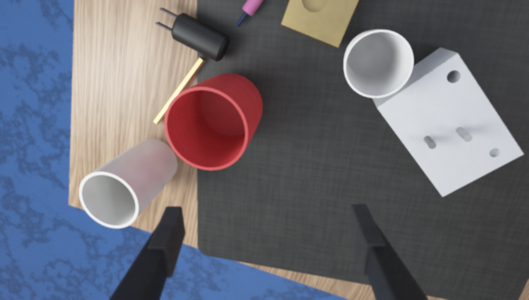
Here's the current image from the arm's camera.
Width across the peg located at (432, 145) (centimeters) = 0.6
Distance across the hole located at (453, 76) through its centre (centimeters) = 0.9
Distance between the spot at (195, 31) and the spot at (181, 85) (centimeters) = 5.7
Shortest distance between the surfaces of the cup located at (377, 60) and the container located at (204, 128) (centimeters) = 7.6
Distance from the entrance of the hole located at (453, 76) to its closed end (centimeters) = 1.5
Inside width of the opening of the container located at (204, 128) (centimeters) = 6.2
